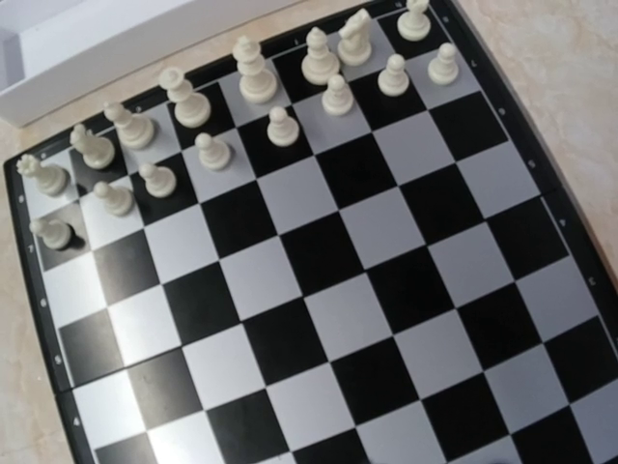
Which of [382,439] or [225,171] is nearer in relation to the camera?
[382,439]

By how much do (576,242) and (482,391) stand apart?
0.086m

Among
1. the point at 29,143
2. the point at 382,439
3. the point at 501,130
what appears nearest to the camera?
the point at 382,439

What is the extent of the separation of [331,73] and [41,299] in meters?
0.195

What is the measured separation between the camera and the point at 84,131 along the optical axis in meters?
0.237

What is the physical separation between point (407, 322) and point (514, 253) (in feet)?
0.201

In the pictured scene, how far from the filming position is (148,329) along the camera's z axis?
233mm

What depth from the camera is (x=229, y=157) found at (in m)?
0.250

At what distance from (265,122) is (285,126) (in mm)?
18

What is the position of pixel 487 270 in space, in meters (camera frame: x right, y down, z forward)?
(0.086, 0.018, 0.223)

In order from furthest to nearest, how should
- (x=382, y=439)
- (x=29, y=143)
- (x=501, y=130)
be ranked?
(x=29, y=143), (x=501, y=130), (x=382, y=439)

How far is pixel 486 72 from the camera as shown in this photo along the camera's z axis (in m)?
0.248

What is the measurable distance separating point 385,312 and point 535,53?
17.8 centimetres

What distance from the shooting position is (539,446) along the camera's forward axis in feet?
0.659

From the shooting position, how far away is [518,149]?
0.775 ft

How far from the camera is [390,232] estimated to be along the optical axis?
0.232 m

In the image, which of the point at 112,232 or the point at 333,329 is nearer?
the point at 333,329

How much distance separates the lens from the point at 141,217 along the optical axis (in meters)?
0.248

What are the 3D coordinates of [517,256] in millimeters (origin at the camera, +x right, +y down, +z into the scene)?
(101, 11, 223)

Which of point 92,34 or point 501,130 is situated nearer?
point 501,130

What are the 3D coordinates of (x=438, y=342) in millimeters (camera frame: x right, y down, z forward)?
(61, 50, 217)

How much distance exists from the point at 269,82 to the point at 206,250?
0.302 feet

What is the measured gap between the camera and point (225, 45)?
286mm
